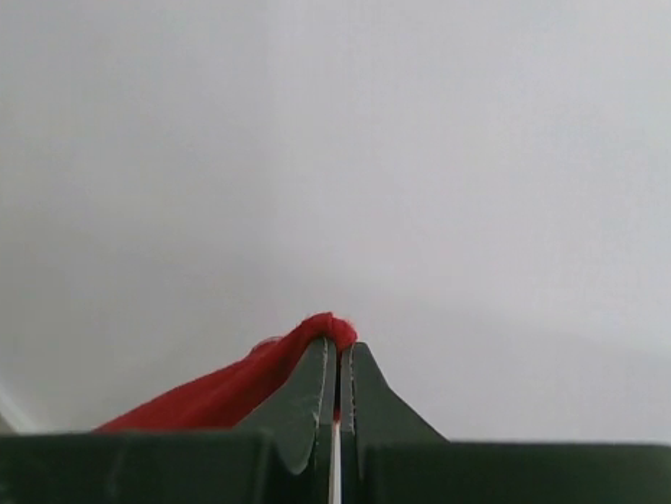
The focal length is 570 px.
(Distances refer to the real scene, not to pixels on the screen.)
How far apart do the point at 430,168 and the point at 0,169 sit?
1.369 feet

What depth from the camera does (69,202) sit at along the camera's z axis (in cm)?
55.3

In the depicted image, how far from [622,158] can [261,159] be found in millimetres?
289

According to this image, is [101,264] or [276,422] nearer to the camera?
[276,422]

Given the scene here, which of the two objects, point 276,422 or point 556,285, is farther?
point 556,285

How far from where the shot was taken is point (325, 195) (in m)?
0.489

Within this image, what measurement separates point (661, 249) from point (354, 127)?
0.260 m

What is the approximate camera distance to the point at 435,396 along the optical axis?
20.14 inches

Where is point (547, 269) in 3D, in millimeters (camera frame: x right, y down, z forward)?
(173, 14, 456)

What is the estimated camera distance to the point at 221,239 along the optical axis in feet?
1.714

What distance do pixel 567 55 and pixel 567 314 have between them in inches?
7.92

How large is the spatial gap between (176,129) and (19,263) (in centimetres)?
24.1

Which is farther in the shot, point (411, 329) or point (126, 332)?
point (126, 332)

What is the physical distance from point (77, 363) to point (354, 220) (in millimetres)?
353

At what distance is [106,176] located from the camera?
0.534 metres

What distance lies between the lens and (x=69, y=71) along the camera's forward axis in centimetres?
51.2

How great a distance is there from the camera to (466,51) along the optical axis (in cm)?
43.4

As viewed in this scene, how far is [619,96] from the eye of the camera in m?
0.415

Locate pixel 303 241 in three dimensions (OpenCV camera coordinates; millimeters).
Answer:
(-28, -8, 504)

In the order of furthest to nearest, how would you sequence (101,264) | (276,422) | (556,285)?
(101,264), (556,285), (276,422)

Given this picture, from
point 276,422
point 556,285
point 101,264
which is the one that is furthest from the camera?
point 101,264

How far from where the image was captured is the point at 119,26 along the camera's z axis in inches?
19.29

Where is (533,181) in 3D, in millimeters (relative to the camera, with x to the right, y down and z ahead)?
(156, -55, 444)
